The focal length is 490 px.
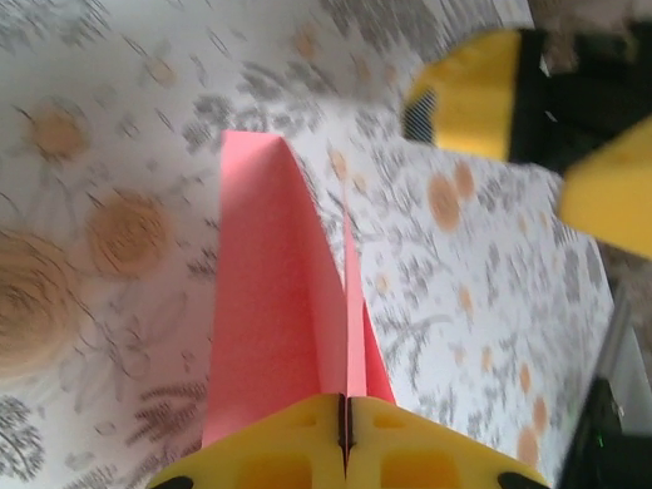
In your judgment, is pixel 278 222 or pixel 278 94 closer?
pixel 278 222

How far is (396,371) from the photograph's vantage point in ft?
0.86

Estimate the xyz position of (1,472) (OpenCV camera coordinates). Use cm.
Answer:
(-8.6, 6.0, 13.0)

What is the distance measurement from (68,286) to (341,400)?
4.08 inches

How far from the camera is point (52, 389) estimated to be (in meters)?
0.14

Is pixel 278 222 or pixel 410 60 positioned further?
pixel 410 60

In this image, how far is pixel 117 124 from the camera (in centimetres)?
16.9

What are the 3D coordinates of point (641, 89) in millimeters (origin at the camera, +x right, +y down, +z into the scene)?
(116, -57, 176)

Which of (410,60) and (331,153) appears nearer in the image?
(331,153)

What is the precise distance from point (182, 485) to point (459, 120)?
0.18 meters

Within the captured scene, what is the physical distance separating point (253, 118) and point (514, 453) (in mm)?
298

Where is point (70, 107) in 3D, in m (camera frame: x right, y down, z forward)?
(-0.082, -0.044, 0.158)

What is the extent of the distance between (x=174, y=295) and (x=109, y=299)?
0.02 m

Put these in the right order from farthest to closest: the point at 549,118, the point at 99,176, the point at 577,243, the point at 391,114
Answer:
1. the point at 577,243
2. the point at 391,114
3. the point at 549,118
4. the point at 99,176

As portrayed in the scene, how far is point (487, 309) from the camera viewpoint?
1.153ft

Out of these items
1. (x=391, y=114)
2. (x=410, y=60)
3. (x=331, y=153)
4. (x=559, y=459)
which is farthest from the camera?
(x=559, y=459)

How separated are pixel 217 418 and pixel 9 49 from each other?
13.4cm

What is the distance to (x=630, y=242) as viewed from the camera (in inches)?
4.84

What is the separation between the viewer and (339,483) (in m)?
0.06

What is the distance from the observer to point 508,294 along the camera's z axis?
38.4 cm

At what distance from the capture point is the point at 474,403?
1.041 ft

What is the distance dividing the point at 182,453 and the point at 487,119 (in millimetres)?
179

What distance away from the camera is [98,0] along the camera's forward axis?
0.17m
